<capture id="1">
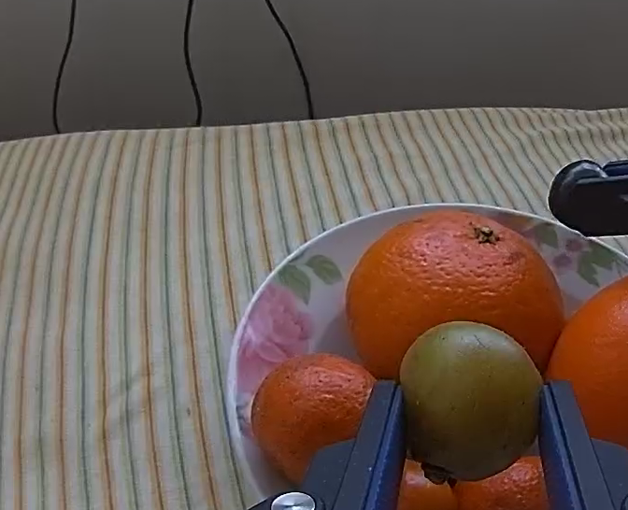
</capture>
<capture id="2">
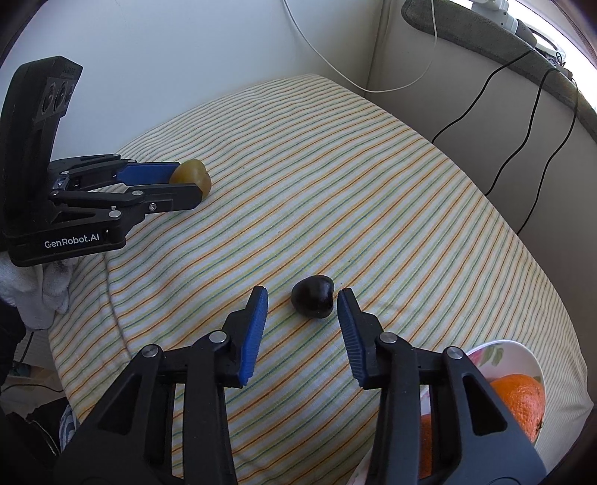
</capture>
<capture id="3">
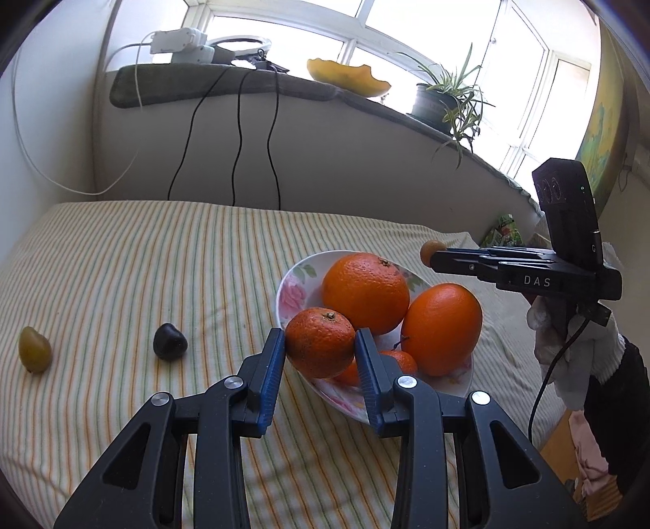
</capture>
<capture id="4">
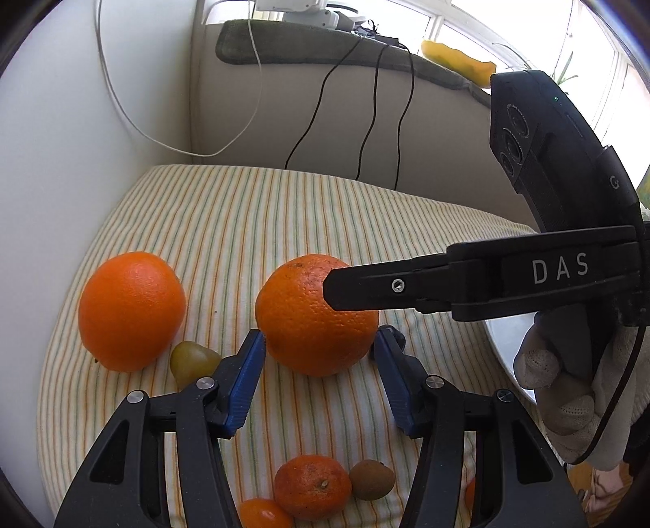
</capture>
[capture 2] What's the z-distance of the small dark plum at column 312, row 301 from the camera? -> About 4.7 in
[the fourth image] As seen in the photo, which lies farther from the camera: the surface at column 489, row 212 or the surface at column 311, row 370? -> The surface at column 489, row 212
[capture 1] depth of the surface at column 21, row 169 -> About 11.9 in
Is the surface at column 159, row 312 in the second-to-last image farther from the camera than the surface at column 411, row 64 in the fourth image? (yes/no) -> No
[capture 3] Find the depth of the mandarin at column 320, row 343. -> About 4.4 in
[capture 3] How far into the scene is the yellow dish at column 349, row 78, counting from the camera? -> About 14.5 in
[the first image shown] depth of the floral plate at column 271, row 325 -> About 7.7 in
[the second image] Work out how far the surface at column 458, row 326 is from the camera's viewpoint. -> About 4.9 in
